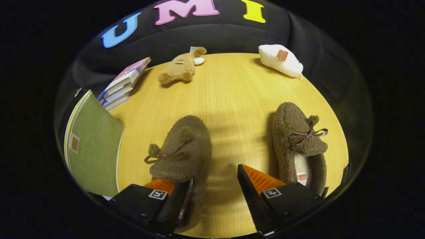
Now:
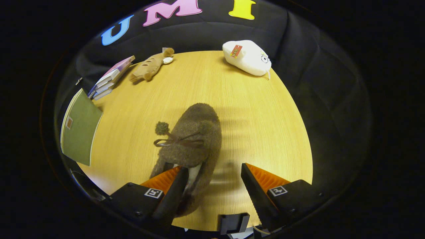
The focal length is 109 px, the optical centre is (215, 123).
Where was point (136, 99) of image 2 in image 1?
[181, 102]
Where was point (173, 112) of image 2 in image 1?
[250, 113]
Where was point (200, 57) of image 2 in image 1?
[231, 59]
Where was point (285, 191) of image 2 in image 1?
on the gripper
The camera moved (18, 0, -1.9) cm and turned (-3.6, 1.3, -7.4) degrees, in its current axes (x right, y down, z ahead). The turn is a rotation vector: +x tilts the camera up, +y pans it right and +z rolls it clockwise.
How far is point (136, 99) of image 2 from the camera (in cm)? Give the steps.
Match in image 1: (181, 102)
Lens distortion: too large to triangulate
Depth by eye ≈ 29.0 cm
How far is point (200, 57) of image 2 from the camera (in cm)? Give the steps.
Match in image 1: (231, 59)
Lens distortion: too large to triangulate
Depth by eye ≈ 41.1 cm
